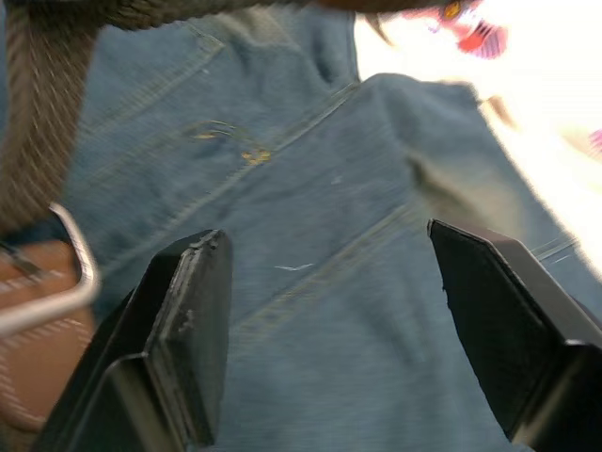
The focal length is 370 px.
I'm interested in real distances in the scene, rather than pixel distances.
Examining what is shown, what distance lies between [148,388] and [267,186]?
170 millimetres

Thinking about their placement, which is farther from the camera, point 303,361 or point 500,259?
point 303,361

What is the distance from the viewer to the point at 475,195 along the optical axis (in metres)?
0.316

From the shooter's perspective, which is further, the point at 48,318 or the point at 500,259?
the point at 48,318

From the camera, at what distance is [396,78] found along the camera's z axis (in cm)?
35.8

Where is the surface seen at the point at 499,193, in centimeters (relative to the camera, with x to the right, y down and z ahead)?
(18.1, -2.3, 33.9)

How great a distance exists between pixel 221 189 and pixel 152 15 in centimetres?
10.6

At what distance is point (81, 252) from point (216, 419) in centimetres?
9.8

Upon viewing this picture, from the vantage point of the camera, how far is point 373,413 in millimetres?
180

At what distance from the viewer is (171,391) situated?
0.200ft

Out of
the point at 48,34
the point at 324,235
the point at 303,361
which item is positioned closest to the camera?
the point at 48,34

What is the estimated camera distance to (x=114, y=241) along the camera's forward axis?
171mm

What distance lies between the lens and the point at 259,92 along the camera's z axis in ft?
0.883

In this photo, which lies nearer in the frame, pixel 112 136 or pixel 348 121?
pixel 112 136

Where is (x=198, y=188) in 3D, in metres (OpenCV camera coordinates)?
(-0.056, -0.016, 0.201)

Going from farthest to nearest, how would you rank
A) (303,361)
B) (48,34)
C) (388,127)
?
(388,127)
(303,361)
(48,34)

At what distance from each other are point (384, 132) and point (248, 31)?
140 millimetres

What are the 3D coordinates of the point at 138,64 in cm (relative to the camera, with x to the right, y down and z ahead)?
(-10.6, -10.0, 24.0)

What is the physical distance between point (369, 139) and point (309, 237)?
0.093 meters

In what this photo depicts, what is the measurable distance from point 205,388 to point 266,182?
163 millimetres

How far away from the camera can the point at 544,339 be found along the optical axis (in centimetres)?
6.0

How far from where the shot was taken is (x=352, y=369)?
187mm

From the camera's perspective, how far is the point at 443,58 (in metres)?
0.447
